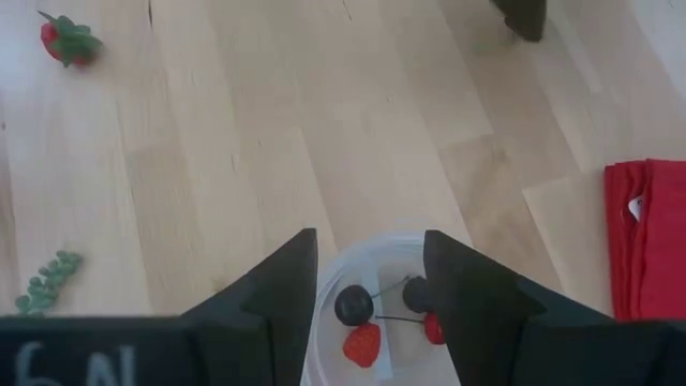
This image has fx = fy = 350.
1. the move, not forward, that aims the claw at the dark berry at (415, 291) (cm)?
right by 3.8 cm and down by 8.9 cm
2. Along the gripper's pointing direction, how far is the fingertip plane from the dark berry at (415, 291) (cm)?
9.9 cm
